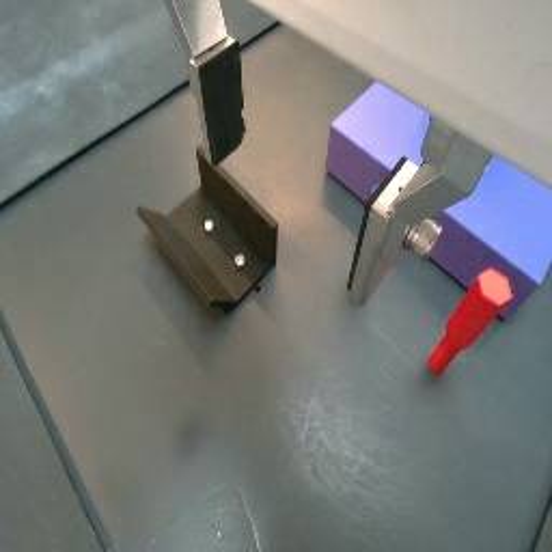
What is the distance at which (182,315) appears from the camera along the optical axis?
0.332 m

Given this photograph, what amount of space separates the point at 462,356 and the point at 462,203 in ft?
0.362

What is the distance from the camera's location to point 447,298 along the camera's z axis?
0.341 meters

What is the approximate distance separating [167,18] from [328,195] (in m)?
0.308

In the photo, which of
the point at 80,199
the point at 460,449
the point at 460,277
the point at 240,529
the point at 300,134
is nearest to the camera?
the point at 240,529

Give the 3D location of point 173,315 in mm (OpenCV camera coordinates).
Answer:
(-95, 30, 332)

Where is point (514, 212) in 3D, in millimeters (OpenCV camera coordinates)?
(235, -46, 320)

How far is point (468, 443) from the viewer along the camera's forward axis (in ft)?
0.919

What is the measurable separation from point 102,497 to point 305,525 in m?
0.159

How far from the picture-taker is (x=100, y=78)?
0.438m

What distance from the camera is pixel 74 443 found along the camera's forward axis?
279 millimetres

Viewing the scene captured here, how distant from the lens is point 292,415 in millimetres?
290

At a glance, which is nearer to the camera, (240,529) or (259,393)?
(240,529)

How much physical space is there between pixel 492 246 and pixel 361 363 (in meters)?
0.142

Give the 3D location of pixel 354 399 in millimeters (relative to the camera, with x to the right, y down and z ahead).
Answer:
(75, 82, 296)

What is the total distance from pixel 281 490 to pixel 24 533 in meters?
0.176

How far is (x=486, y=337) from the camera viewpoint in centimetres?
32.2

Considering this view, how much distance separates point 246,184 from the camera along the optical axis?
41.0 centimetres

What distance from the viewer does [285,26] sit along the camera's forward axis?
0.574 meters

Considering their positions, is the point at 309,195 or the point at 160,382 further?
the point at 309,195

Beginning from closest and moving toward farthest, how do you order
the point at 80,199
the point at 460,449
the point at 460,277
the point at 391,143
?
the point at 460,449 < the point at 460,277 < the point at 391,143 < the point at 80,199

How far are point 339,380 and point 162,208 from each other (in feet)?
0.808
